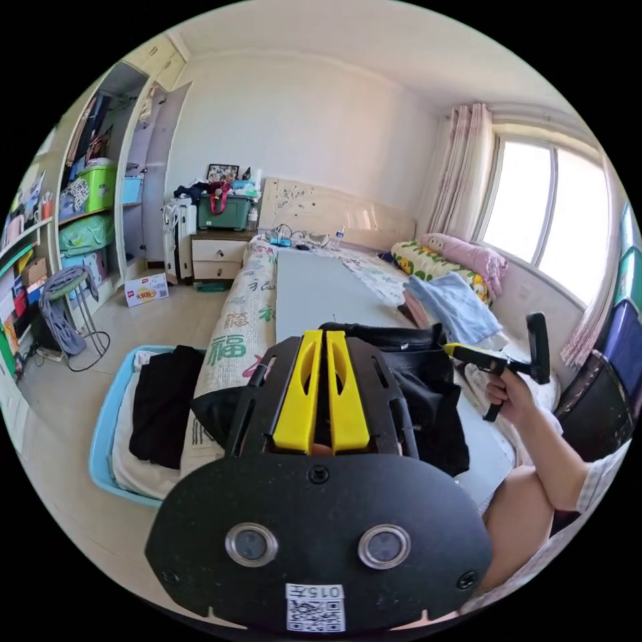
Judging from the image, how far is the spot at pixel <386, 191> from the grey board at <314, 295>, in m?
2.36 m

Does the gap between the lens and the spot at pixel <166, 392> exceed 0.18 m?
Yes

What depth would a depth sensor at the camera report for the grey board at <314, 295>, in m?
0.79 m

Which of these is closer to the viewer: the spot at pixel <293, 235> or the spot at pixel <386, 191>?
The spot at pixel <293, 235>

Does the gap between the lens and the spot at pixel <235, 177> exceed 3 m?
No

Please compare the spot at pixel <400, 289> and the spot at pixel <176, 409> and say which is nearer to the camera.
The spot at pixel <176, 409>

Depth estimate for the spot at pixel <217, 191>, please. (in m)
1.35 m

